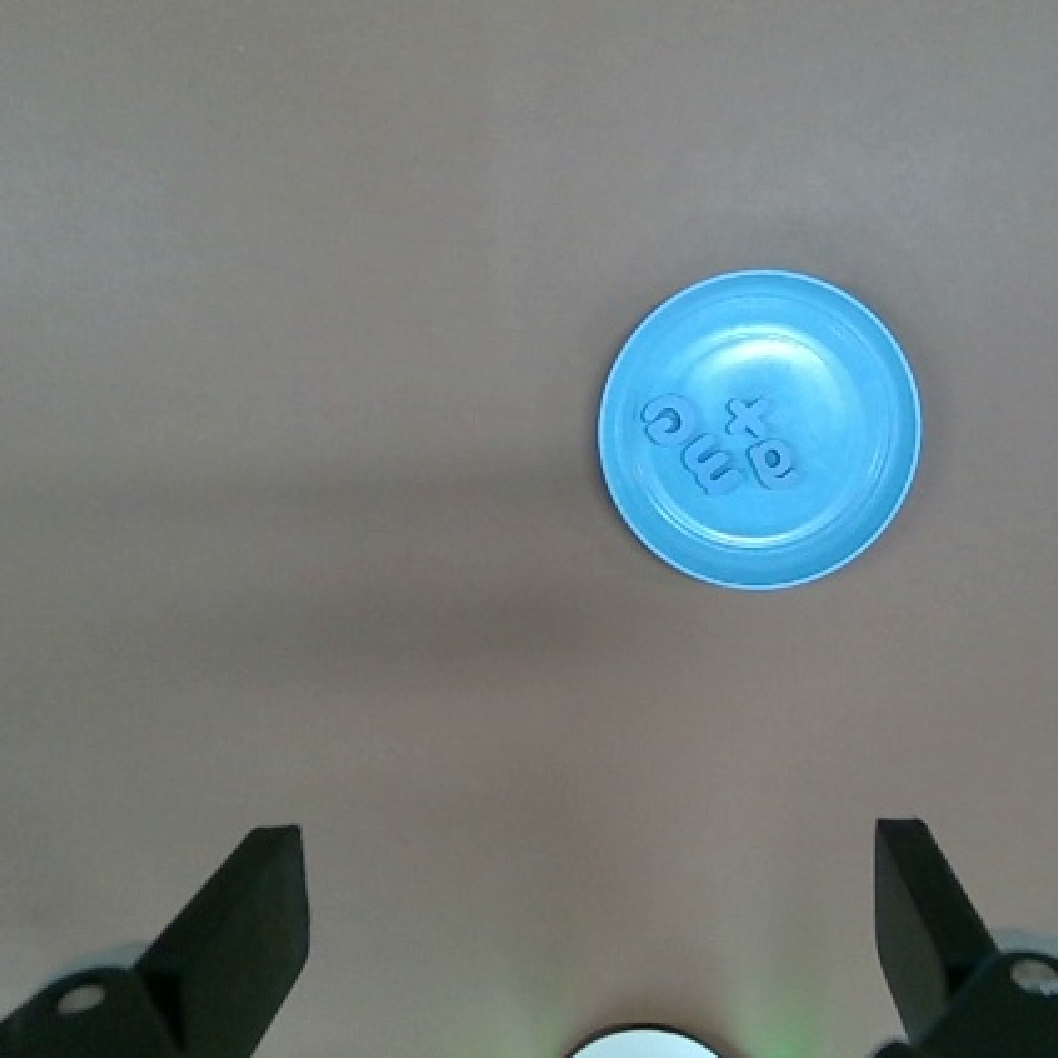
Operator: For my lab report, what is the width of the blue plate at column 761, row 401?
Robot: ~196 mm
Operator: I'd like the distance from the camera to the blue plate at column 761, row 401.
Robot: ~607 mm
